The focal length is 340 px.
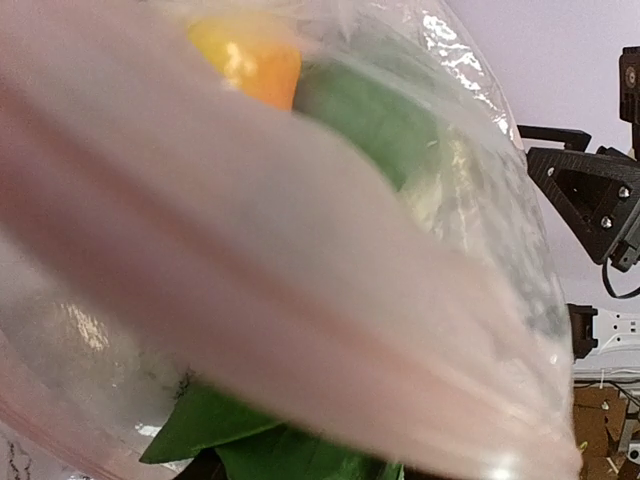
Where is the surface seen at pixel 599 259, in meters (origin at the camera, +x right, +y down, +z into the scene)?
(0.166, 0.008, 0.159)

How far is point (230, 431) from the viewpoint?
69mm

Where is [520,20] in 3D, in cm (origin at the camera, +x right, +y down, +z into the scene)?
(36.5, -42.5, 46.3)

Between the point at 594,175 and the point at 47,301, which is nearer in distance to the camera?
the point at 47,301

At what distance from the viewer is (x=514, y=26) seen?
0.475 metres

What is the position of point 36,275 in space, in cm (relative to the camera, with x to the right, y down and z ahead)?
(-9.6, 0.9, 8.3)

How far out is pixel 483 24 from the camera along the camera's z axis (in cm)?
50.7

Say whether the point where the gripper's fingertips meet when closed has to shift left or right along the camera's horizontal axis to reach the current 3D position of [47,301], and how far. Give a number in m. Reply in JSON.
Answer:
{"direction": "left", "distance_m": 0.093}

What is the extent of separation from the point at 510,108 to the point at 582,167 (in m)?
0.493

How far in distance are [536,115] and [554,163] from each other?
1.592 feet

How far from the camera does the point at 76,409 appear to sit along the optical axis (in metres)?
0.086

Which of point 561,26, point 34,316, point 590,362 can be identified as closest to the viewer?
point 34,316

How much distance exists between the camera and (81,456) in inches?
3.24

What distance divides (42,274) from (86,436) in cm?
5.9

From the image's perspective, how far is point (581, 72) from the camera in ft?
1.425

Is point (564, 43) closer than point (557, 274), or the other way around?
point (564, 43)

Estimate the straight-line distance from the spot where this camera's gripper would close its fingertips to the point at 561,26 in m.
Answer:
0.708

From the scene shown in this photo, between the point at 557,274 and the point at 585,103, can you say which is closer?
the point at 585,103

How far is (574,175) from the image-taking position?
0.164 meters

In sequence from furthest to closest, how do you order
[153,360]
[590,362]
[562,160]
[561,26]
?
[590,362] → [561,26] → [562,160] → [153,360]

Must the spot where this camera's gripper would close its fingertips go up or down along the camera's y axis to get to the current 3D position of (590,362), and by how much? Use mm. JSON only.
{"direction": "down", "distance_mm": 208}

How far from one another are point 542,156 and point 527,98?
0.490 m

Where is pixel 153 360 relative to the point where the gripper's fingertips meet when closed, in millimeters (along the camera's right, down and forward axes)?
(-66, -10, 18)

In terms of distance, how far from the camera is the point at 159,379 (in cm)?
11.2

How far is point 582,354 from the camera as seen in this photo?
0.365 m

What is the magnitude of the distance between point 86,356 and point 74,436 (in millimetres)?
31

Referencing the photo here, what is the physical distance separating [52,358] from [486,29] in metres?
0.741
